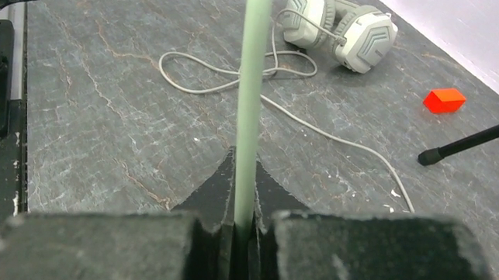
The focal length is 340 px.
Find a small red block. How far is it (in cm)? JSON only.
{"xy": [445, 99], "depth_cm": 48.5}
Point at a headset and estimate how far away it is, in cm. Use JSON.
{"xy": [365, 32], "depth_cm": 45.0}
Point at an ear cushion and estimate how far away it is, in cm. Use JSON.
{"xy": [330, 10], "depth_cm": 46.5}
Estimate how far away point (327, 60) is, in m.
0.540
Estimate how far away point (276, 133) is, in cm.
40.1
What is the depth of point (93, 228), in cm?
3.3
